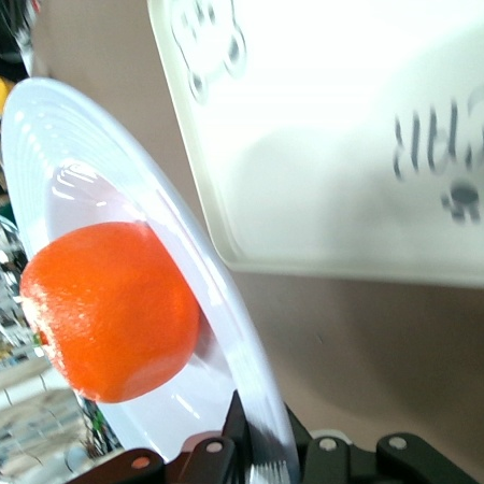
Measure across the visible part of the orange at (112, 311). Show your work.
Actual span ≈ 6.8 cm
Edges: (66, 234), (157, 387)
Span in the image = √((157 - 66)² + (387 - 234)²) = 178 px
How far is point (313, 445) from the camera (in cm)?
11.4
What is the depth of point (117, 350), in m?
0.14
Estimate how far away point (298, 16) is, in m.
0.25
